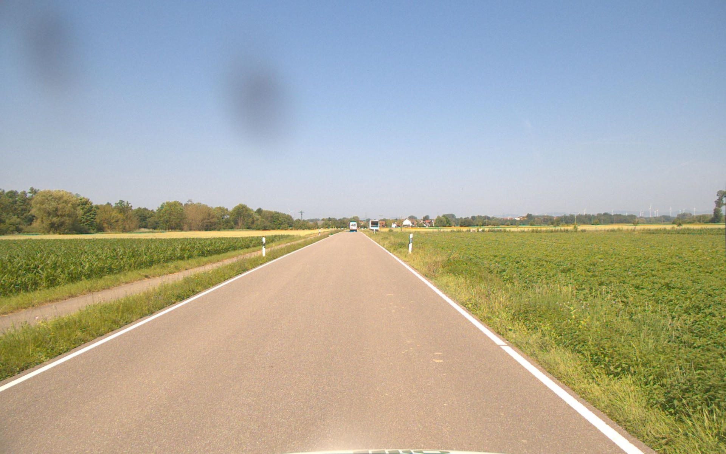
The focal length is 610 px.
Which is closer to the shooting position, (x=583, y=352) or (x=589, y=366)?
(x=589, y=366)

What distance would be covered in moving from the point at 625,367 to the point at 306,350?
3.61 metres

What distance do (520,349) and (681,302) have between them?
5.82m

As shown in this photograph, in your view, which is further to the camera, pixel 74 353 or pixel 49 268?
pixel 49 268

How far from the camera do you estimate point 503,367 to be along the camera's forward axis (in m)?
6.62

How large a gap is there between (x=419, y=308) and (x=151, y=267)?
17932 mm

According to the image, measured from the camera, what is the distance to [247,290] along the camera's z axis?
14.6 meters

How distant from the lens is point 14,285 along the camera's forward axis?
53.0ft

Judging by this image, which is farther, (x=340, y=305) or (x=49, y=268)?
(x=49, y=268)

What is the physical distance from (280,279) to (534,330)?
10304 mm

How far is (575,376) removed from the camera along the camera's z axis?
6124 mm

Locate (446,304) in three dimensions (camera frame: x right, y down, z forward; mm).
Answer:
(1483, 1484, 11661)

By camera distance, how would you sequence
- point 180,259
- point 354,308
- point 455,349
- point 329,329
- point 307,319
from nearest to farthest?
point 455,349 → point 329,329 → point 307,319 → point 354,308 → point 180,259

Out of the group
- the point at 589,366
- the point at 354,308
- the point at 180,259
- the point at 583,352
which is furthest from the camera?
the point at 180,259

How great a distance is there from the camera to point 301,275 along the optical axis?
18.5m

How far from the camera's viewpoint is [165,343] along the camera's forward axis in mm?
8283

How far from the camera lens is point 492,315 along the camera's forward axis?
9900 mm

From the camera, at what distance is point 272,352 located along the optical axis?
736 centimetres

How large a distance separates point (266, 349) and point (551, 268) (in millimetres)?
13990

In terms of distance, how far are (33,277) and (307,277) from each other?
7.71 m

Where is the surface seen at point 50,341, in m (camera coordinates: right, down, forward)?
(-4.18, 1.48, 8.01)

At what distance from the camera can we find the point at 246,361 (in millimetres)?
6979

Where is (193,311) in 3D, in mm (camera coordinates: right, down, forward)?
(-3295, 1572, 11462)
